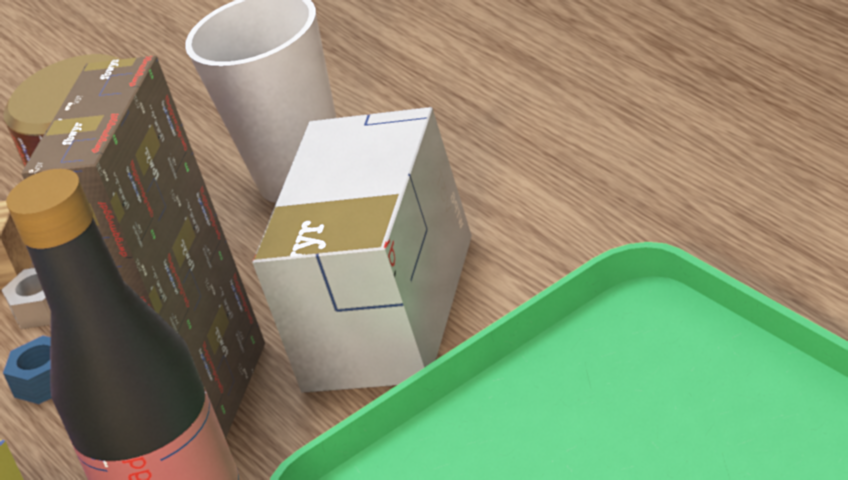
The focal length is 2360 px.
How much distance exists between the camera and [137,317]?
957 mm

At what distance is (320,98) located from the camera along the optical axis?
128.7 centimetres

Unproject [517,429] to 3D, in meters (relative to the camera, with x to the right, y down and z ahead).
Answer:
(0.043, 0.088, 1.099)

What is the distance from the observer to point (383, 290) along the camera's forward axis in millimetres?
1119

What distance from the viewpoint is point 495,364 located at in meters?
1.14

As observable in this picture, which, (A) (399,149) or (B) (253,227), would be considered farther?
(B) (253,227)

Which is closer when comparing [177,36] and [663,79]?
[663,79]

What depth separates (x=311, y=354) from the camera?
115.3cm

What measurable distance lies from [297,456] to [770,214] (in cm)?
27.6

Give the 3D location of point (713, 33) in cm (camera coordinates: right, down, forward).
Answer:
(16.5, -11.8, 134.5)

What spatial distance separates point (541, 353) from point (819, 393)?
144 millimetres

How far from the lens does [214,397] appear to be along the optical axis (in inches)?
45.11

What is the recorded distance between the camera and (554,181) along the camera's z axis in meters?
1.26

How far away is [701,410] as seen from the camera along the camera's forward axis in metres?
1.07

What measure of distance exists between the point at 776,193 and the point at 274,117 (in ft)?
0.90

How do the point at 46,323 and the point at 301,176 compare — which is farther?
the point at 46,323

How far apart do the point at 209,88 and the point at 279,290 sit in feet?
0.61

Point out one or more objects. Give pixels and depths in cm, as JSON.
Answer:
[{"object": "cup", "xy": [266, 83], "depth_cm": 126.0}, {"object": "box", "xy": [364, 250], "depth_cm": 110.7}]
